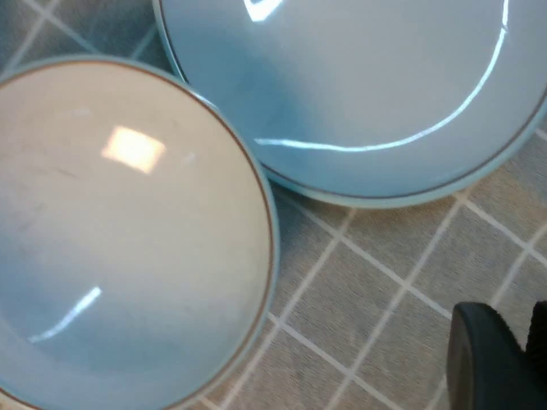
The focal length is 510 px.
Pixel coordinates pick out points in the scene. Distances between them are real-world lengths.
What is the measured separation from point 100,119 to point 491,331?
159mm

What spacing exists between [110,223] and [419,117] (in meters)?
0.141

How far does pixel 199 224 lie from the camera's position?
0.214 metres

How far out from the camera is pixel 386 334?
234 millimetres

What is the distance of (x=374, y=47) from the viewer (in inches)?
8.89

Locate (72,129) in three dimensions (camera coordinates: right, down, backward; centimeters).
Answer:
(-7.6, -2.9, -20.2)

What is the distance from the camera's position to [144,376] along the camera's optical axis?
208mm

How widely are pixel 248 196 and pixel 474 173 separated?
3.88 inches

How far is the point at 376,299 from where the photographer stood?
0.771 feet

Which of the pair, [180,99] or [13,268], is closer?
[180,99]

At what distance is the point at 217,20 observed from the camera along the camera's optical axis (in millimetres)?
220

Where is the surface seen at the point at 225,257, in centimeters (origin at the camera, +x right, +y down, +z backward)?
(-1.9, 2.1, -20.9)

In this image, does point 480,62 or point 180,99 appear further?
point 480,62

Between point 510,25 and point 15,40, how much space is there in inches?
8.38

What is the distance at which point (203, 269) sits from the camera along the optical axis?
21.4 cm

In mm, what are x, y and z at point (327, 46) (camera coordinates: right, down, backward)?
(24, -70, -226)

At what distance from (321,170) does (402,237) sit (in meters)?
0.052

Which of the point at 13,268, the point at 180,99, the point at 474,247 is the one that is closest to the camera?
the point at 180,99

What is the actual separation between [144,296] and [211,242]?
3.7cm

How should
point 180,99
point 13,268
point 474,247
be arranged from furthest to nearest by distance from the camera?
point 474,247 > point 13,268 > point 180,99

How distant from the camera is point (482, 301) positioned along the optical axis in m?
0.235

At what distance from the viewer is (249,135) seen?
219 millimetres

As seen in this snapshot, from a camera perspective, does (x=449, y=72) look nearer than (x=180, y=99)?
No
